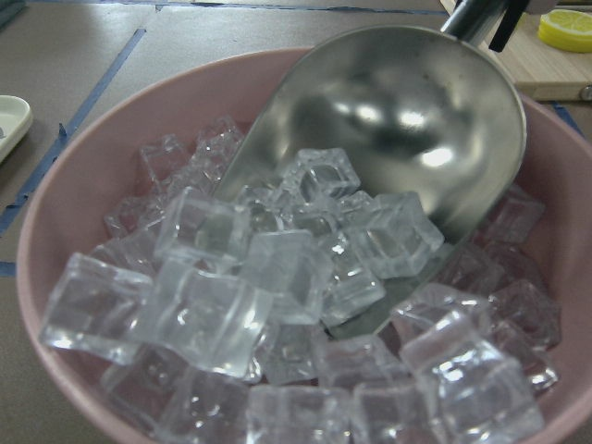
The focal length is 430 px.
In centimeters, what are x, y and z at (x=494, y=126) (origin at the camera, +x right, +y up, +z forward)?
(8.0, 4.0, 17.3)

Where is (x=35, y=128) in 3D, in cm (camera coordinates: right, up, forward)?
(-20.7, 7.7, 34.1)

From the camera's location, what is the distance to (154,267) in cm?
16.5

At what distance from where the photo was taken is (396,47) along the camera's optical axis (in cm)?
18.6

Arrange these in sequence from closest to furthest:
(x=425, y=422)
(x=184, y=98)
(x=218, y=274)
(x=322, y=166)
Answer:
(x=425, y=422), (x=218, y=274), (x=322, y=166), (x=184, y=98)

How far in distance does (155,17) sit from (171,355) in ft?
1.535

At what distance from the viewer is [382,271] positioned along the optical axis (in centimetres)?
16.3

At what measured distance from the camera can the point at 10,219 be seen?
0.272 meters

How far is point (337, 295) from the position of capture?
0.157 m

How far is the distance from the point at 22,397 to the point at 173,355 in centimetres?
11.6

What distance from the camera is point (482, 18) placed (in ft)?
0.634

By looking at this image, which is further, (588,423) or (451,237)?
(588,423)

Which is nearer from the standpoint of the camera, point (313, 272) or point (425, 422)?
point (425, 422)

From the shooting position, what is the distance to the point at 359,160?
0.188 m

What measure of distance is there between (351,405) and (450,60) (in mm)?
142

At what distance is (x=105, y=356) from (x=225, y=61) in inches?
6.06

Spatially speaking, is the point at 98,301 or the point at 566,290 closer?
the point at 98,301

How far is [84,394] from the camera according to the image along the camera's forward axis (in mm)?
120

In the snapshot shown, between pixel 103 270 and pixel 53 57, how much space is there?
37.4 centimetres

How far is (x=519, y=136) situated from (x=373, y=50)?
0.071 metres

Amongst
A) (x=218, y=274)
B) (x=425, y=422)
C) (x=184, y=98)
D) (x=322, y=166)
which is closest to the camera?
(x=425, y=422)

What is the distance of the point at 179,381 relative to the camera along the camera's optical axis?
0.419 feet

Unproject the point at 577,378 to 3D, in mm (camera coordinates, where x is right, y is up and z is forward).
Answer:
(82, -45, 125)
